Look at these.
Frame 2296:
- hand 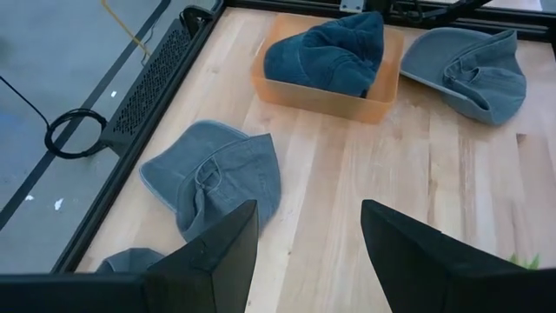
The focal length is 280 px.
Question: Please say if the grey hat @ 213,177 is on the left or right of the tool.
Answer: left

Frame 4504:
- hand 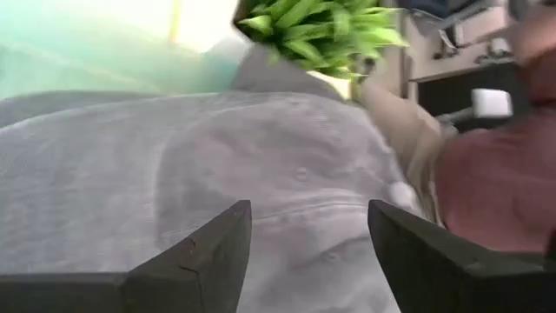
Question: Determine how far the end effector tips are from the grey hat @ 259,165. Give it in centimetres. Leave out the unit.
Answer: 5.2

